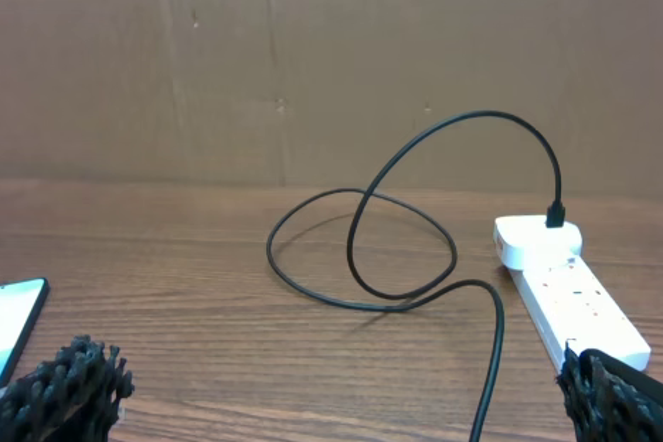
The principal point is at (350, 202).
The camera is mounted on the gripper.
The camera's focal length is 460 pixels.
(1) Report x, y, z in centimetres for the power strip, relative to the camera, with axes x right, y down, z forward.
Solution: 17.4, 8.9, 34.8
